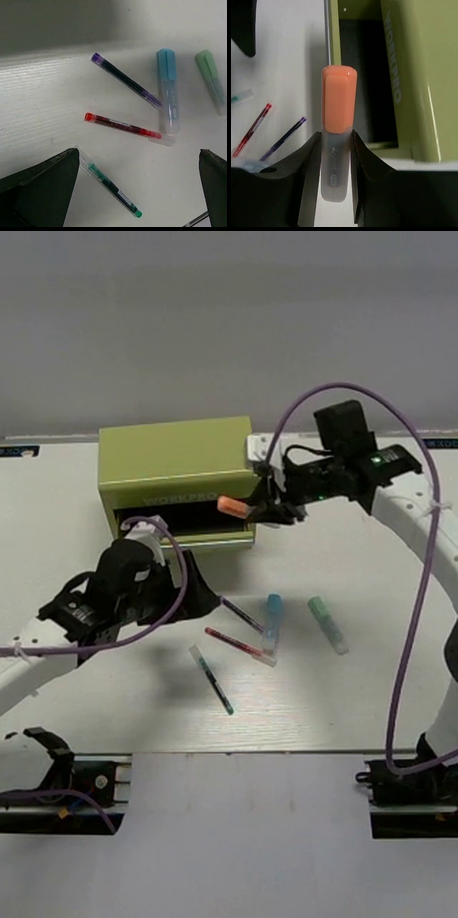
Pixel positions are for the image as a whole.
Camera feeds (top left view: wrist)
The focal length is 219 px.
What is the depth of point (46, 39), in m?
0.229
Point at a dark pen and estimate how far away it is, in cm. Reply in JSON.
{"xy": [126, 81], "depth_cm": 27.9}
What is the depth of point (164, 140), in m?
0.326
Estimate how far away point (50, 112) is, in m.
0.239
